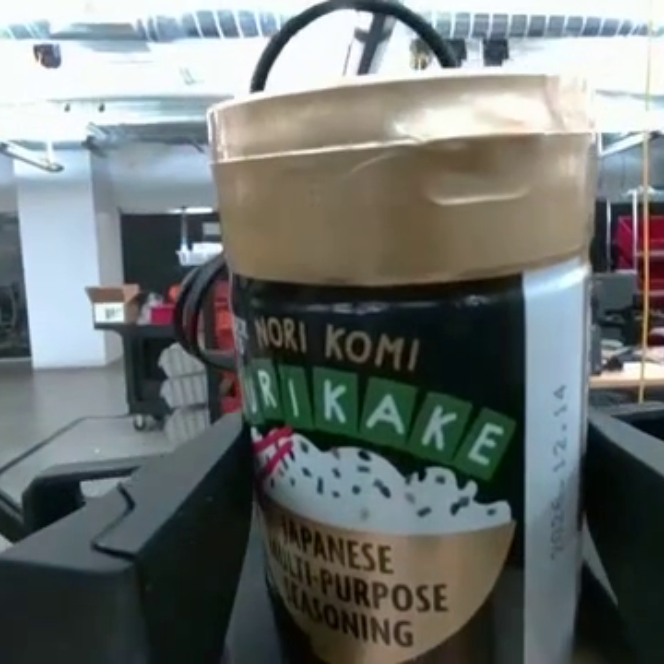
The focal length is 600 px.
1. Please tell me if, in the camera image, the end effector must shift up or down to be aimed at the gold cap @ (x=404, y=176).
up
2. what is distance of the gold cap @ (x=404, y=176) to the camera
[m] Digits only.
0.068
3. For the gold cap @ (x=404, y=176), what's the left/right correction for the gripper? [m] Digits only. Use signs: + is right.
-0.005
